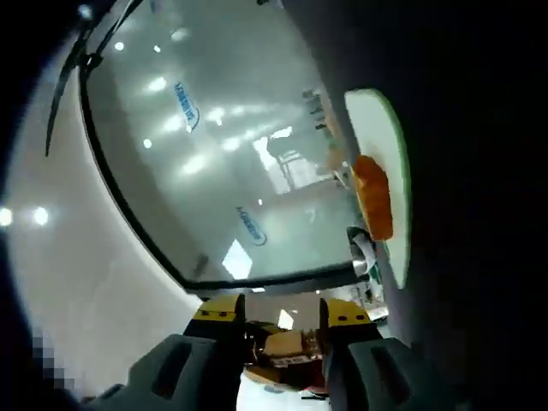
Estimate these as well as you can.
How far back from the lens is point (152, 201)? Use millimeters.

It's roughly 913 millimeters from the lens.

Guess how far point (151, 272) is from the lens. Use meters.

About 1.16 meters from the camera.

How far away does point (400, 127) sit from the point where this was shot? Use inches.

It's 4 inches away.

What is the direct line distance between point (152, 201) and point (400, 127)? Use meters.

The distance is about 1.21 meters.

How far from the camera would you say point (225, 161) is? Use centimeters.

It's 71 centimeters away.

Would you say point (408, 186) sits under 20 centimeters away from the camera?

yes

